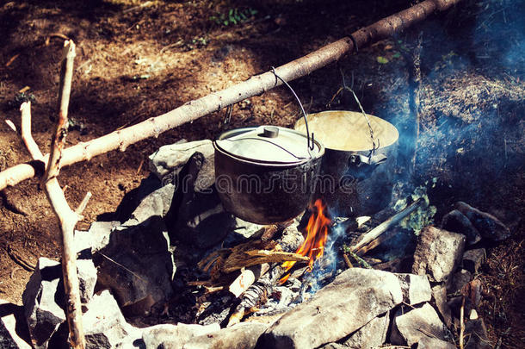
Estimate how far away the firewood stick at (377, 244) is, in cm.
391.2
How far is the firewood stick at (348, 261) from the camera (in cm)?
371.1
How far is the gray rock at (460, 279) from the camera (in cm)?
362.3
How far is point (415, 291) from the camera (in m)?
3.22
